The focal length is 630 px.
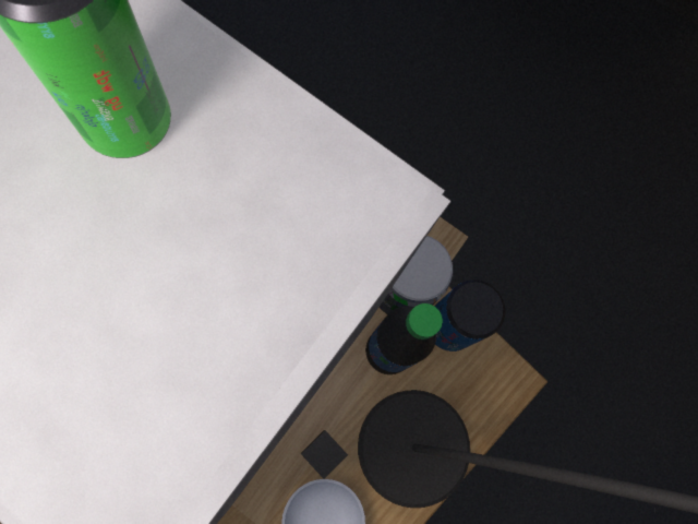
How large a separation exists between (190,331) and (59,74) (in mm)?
143

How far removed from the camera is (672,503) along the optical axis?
347mm

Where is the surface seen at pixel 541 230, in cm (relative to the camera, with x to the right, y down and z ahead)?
(53.2, -8.6, 173.2)

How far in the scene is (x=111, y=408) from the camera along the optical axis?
13.02 inches

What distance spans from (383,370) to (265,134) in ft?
1.423

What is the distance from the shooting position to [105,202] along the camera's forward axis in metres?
0.359

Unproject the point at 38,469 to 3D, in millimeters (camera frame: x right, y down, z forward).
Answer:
(-157, 105, 320)

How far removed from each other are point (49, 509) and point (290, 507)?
1.419 feet

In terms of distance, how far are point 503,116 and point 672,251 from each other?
0.605m

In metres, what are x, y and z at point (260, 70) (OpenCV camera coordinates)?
(-0.055, -0.118, 0.388)

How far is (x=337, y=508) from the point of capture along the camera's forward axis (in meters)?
0.731

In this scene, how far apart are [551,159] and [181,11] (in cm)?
156.0

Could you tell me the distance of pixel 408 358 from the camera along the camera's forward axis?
2.083 feet

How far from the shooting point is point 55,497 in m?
0.318

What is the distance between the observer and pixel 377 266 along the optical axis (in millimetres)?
361

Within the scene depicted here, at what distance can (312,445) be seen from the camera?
0.713 m

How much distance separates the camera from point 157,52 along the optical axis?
385mm
